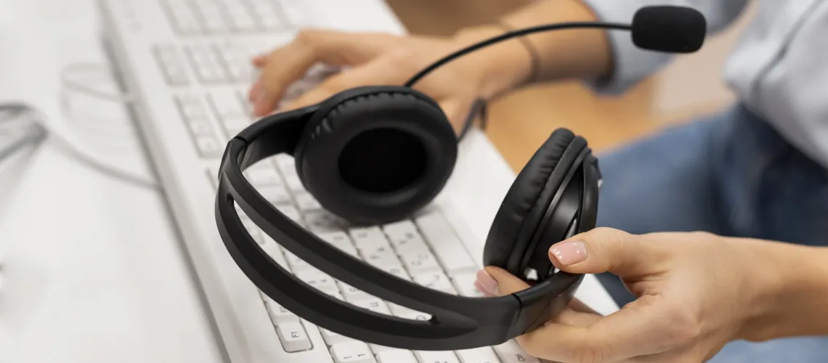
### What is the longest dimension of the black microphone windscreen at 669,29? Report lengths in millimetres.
37 mm

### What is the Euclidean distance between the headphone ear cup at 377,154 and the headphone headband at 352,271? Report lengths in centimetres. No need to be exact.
12 cm

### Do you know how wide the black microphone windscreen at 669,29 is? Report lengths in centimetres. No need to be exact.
2 cm

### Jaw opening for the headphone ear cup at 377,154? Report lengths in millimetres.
73 mm

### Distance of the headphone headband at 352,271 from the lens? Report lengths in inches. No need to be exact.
17 in

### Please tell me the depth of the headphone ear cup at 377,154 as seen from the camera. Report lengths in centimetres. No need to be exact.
54 cm

